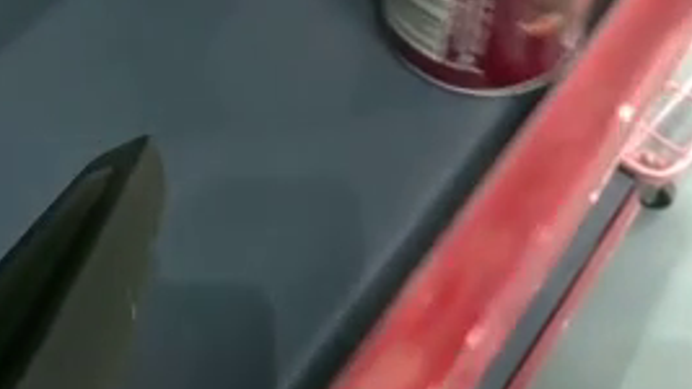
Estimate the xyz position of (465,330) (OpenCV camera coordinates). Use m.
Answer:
(0.037, 0.042, 0.258)

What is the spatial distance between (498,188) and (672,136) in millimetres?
1108

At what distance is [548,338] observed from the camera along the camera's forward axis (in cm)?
110.3

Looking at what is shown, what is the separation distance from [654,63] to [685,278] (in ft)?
3.27

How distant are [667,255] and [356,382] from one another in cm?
109.9

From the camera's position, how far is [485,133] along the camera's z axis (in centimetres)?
26.0

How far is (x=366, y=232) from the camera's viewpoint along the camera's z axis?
245mm

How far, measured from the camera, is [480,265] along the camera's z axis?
25.7 centimetres

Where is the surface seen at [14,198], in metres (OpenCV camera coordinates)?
(-0.095, 0.002, 0.255)

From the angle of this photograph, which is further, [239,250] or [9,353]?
[239,250]

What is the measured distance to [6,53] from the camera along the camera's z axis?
11.02 inches

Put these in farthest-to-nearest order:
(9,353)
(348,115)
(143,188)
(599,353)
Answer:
(599,353) → (348,115) → (143,188) → (9,353)

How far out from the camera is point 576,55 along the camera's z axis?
10.73 inches

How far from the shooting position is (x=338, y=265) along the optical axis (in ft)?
0.79

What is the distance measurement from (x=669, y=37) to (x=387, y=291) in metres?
0.16

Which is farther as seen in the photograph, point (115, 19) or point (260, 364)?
point (115, 19)

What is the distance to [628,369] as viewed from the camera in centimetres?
114.6

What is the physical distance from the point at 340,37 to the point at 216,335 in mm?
106

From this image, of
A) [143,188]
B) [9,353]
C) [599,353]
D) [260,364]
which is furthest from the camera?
[599,353]

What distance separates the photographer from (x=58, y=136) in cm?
26.5

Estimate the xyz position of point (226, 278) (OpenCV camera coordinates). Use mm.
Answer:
(-32, 24, 240)

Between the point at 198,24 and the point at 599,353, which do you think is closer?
the point at 198,24

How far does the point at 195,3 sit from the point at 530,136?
0.12 m
